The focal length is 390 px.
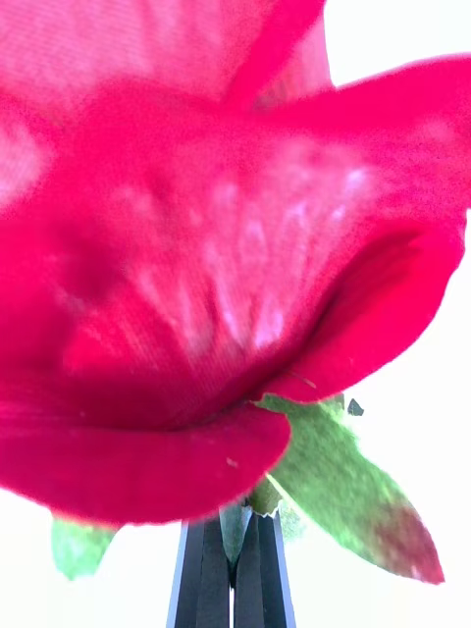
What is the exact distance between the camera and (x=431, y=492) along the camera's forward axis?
0.168 meters

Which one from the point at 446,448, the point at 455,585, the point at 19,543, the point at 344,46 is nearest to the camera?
the point at 344,46

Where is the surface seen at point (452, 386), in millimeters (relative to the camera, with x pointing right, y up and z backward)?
(88, -29, -153)

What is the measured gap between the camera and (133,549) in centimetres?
15.1

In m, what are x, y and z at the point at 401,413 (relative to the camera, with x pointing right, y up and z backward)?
(0.067, -0.040, -0.153)

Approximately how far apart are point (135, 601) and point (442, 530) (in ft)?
0.460

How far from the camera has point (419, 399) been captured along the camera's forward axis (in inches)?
5.98

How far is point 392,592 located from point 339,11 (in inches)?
9.38

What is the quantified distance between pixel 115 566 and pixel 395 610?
141 millimetres

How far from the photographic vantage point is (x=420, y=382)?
15.0 cm

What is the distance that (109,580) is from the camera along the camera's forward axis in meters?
0.154

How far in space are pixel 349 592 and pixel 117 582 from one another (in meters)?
0.107

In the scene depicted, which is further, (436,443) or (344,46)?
(436,443)

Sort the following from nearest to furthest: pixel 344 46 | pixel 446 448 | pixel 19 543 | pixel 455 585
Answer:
1. pixel 344 46
2. pixel 19 543
3. pixel 446 448
4. pixel 455 585

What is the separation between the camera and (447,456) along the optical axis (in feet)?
0.537

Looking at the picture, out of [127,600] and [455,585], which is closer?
[127,600]

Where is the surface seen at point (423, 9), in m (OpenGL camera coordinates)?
(0.055, 0.088, -0.110)

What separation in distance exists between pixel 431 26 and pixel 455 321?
0.317ft

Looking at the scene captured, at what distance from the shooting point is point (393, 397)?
0.149m

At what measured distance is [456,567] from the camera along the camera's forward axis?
0.610ft

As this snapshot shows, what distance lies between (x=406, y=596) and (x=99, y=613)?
0.144 metres

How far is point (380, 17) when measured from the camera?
4.29 inches
